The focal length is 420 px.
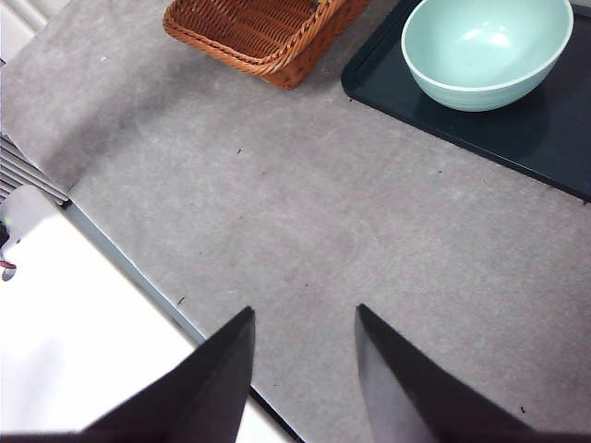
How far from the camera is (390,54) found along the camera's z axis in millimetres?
413

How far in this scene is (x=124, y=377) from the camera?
35.5 cm

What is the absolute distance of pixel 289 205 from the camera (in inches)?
14.85

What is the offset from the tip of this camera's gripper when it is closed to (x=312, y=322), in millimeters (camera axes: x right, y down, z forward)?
(7, 50, 201)

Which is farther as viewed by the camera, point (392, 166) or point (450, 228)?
point (392, 166)

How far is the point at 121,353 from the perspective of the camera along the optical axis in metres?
0.367

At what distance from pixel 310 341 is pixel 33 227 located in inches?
14.06

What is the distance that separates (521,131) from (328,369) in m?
0.240

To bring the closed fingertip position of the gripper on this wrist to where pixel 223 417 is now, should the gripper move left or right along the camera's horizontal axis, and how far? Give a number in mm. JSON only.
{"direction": "left", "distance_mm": 18}

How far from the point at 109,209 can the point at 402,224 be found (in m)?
0.311

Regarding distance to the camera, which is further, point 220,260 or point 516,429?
point 220,260

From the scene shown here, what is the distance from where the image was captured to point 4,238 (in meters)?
0.476

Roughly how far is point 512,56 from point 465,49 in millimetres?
40

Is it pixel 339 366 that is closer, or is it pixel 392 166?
pixel 339 366

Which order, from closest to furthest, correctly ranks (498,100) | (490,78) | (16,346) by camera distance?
(498,100), (490,78), (16,346)

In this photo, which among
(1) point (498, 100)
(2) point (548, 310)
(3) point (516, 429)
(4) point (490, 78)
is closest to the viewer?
(3) point (516, 429)

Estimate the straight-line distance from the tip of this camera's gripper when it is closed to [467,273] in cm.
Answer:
21.6

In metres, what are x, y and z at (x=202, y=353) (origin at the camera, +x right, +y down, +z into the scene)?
(-0.022, 0.030, 0.093)

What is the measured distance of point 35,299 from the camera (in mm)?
426

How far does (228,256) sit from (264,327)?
0.251 ft

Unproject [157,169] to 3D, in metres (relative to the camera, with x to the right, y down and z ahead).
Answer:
(-0.158, -0.055, 0.453)

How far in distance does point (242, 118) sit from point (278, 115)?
0.042 metres

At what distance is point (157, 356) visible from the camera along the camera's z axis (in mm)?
355

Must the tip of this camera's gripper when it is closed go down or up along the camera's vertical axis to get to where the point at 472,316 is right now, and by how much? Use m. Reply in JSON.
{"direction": "down", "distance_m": 0.037}

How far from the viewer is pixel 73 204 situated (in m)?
0.476

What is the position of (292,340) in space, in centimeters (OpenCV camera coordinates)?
(-0.8, 9.3, 32.4)

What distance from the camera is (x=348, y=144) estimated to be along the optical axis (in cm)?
38.5
